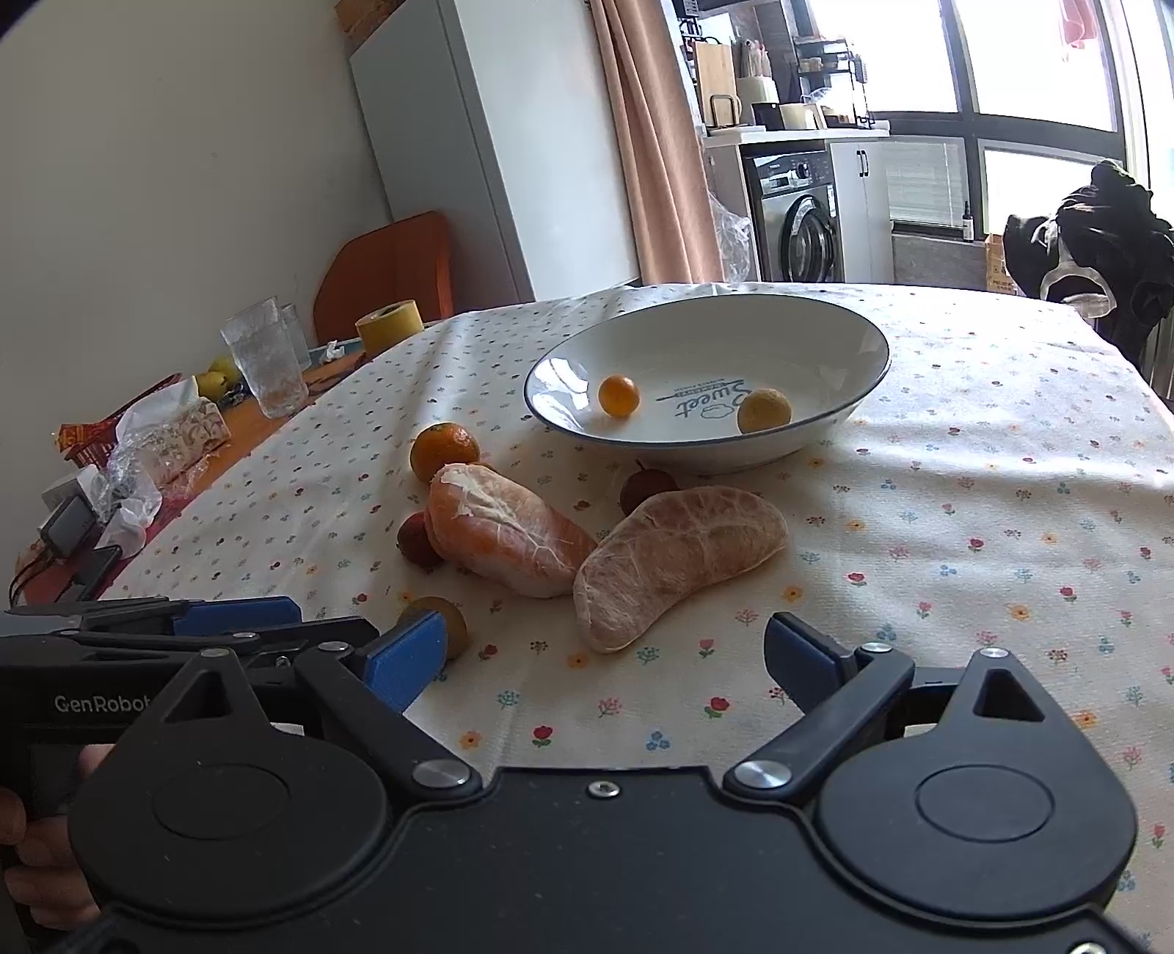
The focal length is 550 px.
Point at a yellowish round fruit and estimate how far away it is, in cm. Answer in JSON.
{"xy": [764, 409], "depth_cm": 25.5}
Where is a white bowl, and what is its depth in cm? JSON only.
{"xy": [695, 356], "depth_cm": 35.9}
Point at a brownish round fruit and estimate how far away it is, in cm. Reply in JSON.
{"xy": [446, 442], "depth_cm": 29.1}
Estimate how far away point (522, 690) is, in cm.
18.0
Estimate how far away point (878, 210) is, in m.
2.101
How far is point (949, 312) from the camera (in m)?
0.379
